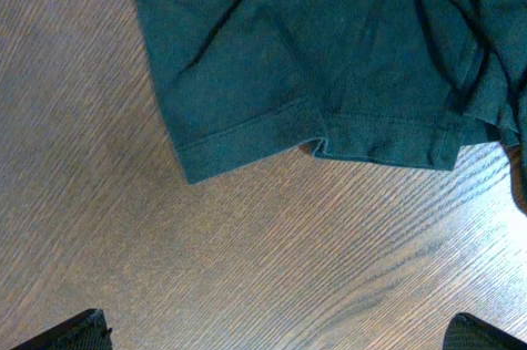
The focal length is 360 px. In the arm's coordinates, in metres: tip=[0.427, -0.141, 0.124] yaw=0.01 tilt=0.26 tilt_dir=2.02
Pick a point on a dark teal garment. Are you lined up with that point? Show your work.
Dark teal garment: pixel (396, 81)
Where the gripper would land: (301, 214)
Gap right in the picture ~ 0.051 m
Gap up in the picture ~ 0.078 m
Picture right, in the arm's axes = (cos(yaw), sin(yaw)) = (cos(0.01), sin(0.01)) = (1.000, 0.010)
Picture up, in the arm's axes = (-sin(yaw), cos(yaw)) = (-0.010, 1.000)
Move = gap right * picture right + gap up * picture up = 0.051 * (1.000, 0.010) + 0.078 * (-0.010, 1.000) = (0.050, 0.079) m
Goal = tip + move = (0.427, -0.141) + (0.050, 0.079) = (0.477, -0.062) m
Distance to move = sqrt(0.050**2 + 0.079**2) = 0.093 m
Lined up (within 0.02 m)? 0.093 >= 0.02, so no
